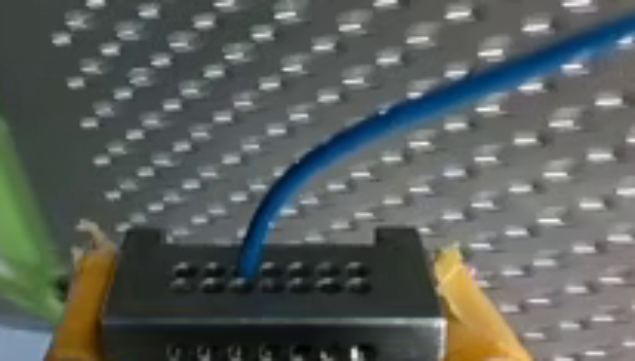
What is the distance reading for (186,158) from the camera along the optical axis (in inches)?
13.61

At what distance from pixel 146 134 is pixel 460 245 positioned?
0.123 metres

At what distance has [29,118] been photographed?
1.208ft

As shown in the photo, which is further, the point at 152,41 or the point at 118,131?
the point at 118,131

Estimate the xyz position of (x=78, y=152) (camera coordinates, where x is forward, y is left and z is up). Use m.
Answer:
(0.372, 0.097, 0.011)

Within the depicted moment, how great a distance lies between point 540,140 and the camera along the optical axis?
274 mm

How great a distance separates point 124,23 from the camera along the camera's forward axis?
307 mm

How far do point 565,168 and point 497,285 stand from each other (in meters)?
0.064

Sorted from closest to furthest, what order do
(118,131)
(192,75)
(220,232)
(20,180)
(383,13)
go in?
(383,13) < (192,75) < (118,131) < (220,232) < (20,180)

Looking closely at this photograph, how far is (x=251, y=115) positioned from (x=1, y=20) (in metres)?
0.100

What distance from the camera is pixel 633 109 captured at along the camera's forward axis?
254 mm

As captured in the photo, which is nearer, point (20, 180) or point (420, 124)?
point (420, 124)

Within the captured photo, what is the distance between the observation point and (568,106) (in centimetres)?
26.1

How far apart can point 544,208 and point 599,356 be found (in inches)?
2.82

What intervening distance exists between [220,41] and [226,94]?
0.87 inches

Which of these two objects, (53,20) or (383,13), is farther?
(53,20)

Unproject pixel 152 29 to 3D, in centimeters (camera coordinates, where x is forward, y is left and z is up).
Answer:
(30.3, 5.5, 5.0)

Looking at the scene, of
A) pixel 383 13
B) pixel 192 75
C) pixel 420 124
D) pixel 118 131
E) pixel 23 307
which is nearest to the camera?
pixel 383 13

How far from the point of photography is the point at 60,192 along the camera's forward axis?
0.399m

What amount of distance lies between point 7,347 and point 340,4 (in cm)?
33.4

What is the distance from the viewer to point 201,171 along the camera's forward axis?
349 mm

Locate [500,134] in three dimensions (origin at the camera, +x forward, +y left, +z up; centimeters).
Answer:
(27.8, -5.4, 1.4)

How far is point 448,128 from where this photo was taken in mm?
284
